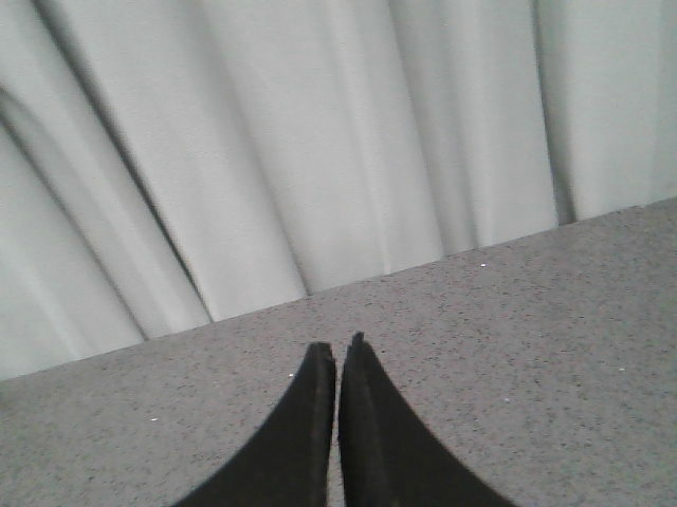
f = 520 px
What's the z-distance of point 532,392 from the camera in m? A rough figure will do. Answer: ~0.41 m
Where along the depth axis is point 433,355, counting from the camera in m? A rough figure will do. Answer: ~0.46 m
If I'm looking through this camera, how far away is point 212,219 in m? A rough figure will do. Answer: ~0.50 m
